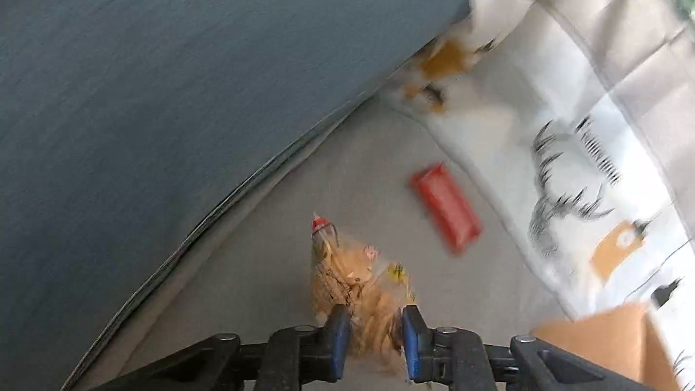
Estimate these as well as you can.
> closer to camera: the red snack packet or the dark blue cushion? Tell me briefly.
Should be the dark blue cushion.
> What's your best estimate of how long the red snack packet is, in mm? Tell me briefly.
82 mm end to end.
